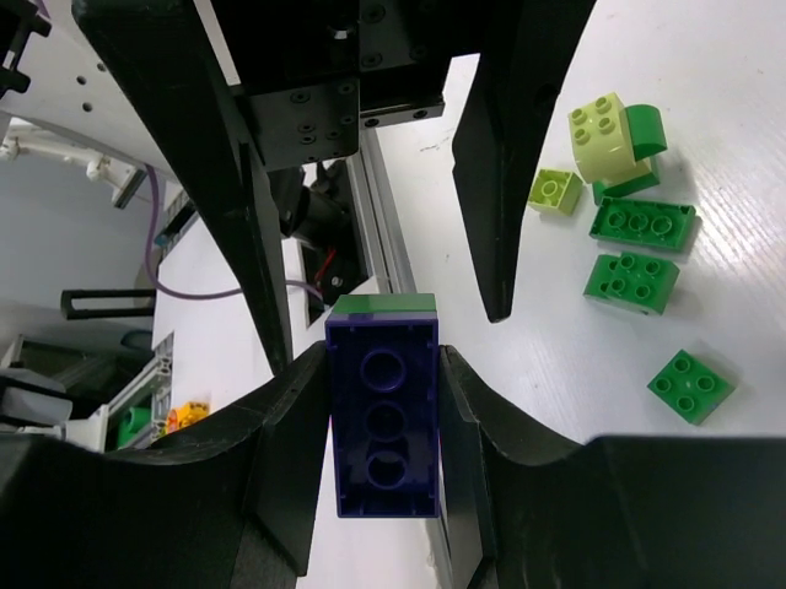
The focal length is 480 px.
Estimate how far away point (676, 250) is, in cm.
32.2
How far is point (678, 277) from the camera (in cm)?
31.9
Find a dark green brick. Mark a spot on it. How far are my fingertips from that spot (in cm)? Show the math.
Where the fingertips would meet: pixel (384, 352), depth ≈ 14.9 cm
Dark green brick: pixel (685, 385), depth ≈ 28.1 cm
Ahead = object depth - fingertip depth = 28.1 - 14.9 = 13.2 cm
Right of the fingertips ≈ 17.2 cm
Down from the fingertips ≈ 3.7 cm
Straight-line distance = √(ahead² + right² + down²) = √(13.2² + 17.2² + 3.7²) = 22.0 cm
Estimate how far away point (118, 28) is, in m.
0.099
